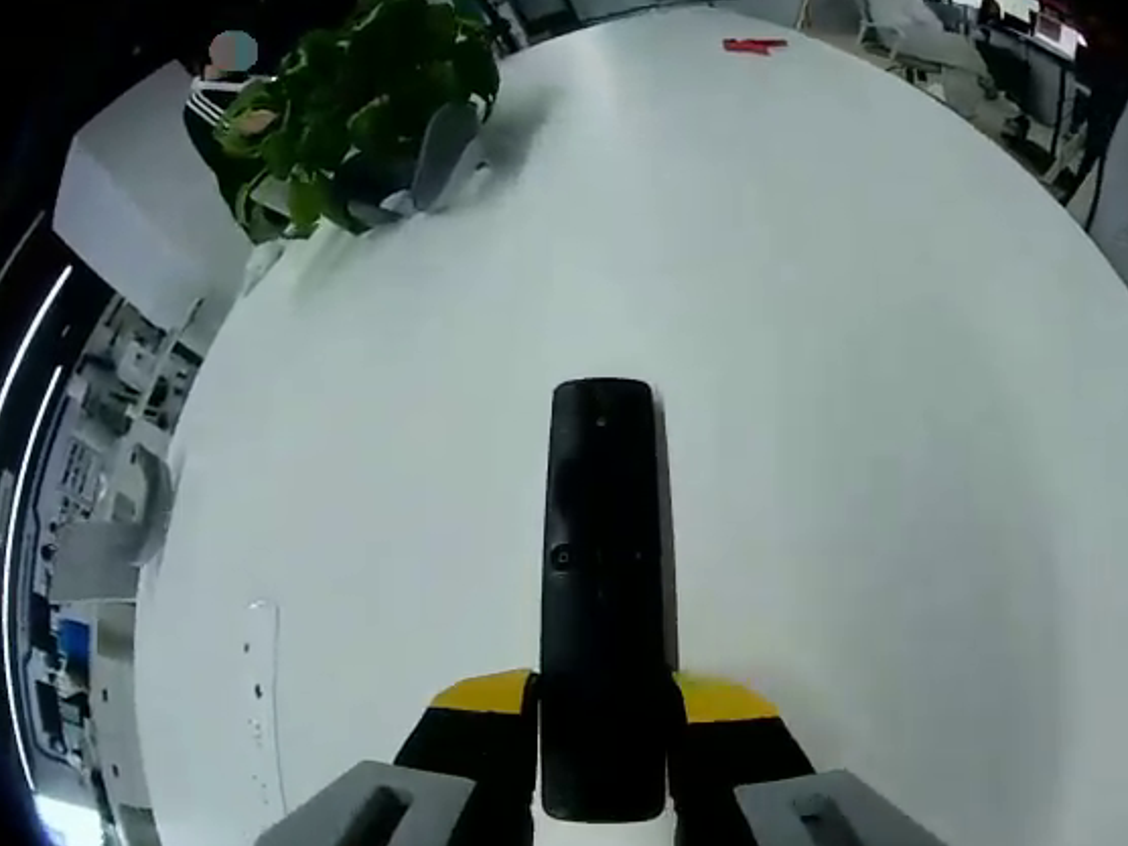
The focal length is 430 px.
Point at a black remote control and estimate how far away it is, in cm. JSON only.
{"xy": [605, 674], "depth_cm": 10.6}
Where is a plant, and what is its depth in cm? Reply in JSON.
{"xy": [325, 153], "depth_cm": 26.0}
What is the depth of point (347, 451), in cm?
22.3
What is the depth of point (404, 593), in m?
0.170
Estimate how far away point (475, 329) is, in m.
0.225
